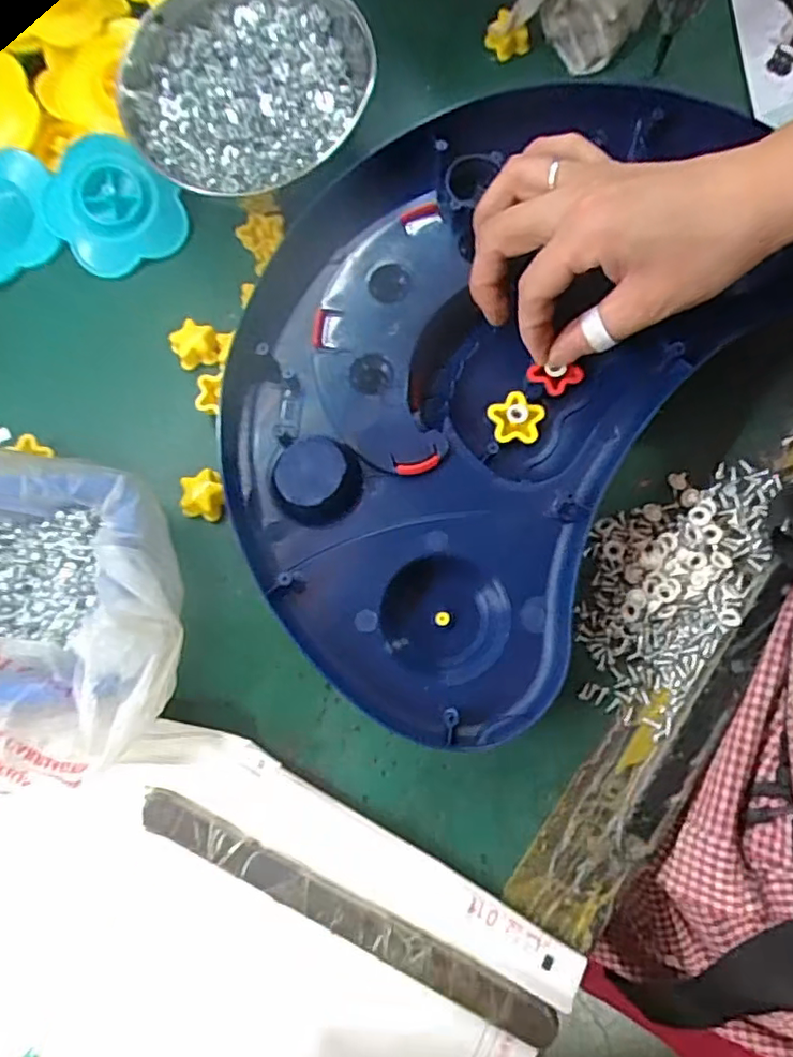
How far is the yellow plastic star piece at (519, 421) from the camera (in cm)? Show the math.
Edge pixels: (486, 415), (546, 415)
True span ≈ 2.9 cm
Apparent span = 546 - 486 = 60 px
Focal length ≈ 650 px
Depth = focal length * true span / apparent span = 650 * 2.9 / 60 = 31.4 cm
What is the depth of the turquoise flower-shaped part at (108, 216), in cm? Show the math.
Edge pixels: (66, 151), (177, 252)
True span ≈ 8.3 cm
Apparent span = sqrt((177 - 66)^2 + (252 - 151)^2) = 150 px
Depth = focal length * true span / apparent span = 650 * 8.3 / 150 = 36.0 cm
